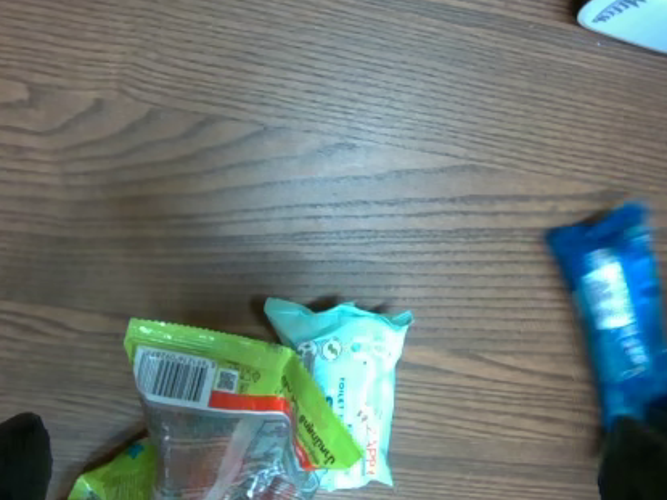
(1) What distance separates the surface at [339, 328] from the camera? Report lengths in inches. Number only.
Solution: 11.5
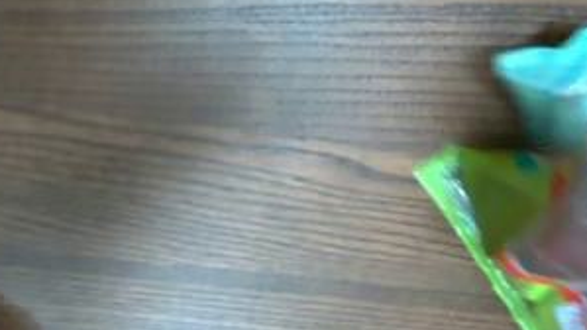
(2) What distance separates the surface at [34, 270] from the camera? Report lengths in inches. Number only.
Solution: 12.4
